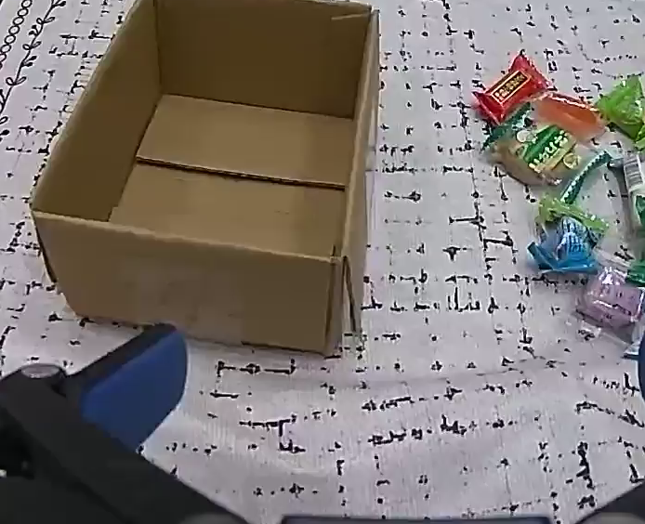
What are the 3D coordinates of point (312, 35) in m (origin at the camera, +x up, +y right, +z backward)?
(0.150, -0.008, -0.445)

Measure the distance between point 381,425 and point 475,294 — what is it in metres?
0.126

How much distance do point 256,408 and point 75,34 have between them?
0.365m

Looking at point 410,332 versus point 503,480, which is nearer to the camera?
point 503,480

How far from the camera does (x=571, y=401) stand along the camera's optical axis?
13.18 inches

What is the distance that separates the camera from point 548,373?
0.352 metres

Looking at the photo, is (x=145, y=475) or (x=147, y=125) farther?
(x=147, y=125)

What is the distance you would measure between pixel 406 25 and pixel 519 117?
14.6 centimetres

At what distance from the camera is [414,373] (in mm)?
383

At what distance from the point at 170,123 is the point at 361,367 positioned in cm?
22.5

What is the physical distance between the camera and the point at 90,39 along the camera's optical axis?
0.536m

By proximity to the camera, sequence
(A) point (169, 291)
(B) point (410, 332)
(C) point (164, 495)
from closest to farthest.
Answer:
(C) point (164, 495)
(A) point (169, 291)
(B) point (410, 332)

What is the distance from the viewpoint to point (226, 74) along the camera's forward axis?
478 millimetres

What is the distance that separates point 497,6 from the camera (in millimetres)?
583

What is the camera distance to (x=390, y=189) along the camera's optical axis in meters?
0.470

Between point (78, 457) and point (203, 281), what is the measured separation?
25.5 cm

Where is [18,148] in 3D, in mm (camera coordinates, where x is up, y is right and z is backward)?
(75, -224, -465)

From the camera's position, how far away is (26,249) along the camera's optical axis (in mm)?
417

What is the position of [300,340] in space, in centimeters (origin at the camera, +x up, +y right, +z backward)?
(-4.1, -1.2, -36.2)

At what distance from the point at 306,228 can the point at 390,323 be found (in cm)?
8.3

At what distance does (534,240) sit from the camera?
44.8cm

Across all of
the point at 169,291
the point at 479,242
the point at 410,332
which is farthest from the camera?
the point at 479,242

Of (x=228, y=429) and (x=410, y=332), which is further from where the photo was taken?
(x=410, y=332)
